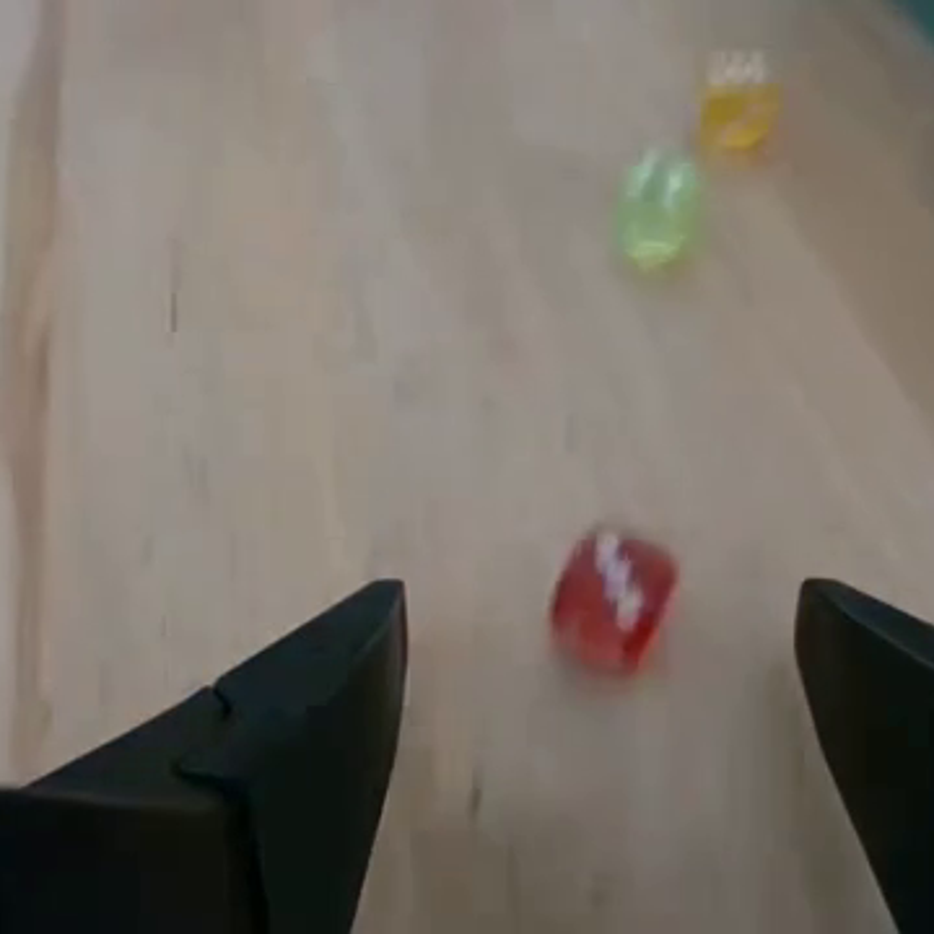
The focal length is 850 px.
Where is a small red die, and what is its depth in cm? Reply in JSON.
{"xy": [613, 587], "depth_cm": 11.9}
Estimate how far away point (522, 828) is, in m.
0.112
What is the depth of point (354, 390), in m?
0.153
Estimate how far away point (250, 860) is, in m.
0.061
